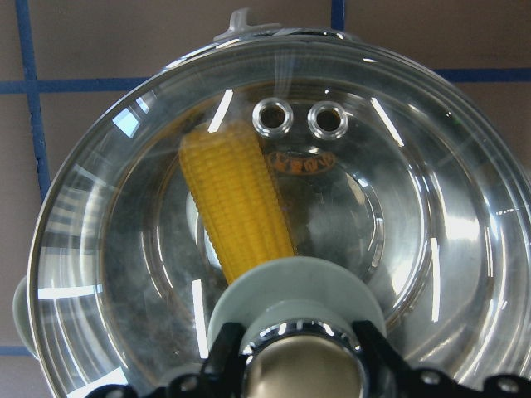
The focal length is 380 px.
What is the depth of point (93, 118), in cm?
30.5
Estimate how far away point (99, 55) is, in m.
0.29
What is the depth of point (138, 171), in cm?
19.3
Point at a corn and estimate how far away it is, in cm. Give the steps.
Position in the image: (224, 166)
Opposite edges: (198, 211), (274, 180)
Size in pixels = √((274 - 198)² + (211 - 180)²) = 82 px
True size ≈ 4.8 cm
Distance = focal length × true size / size in pixels = 380 × 4.8 / 82 = 22.2 cm
